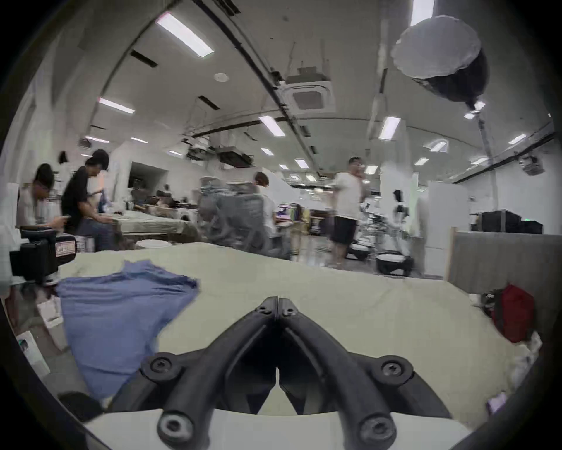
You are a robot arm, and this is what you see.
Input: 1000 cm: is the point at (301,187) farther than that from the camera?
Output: no
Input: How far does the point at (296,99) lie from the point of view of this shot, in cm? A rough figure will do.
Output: approx. 281 cm
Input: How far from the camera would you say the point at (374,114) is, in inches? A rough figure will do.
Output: approx. 145 in
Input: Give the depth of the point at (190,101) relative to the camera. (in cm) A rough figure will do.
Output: approx. 472 cm
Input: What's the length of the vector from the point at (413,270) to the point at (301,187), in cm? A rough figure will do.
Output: approx. 654 cm
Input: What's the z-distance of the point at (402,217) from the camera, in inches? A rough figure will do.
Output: approx. 94 in
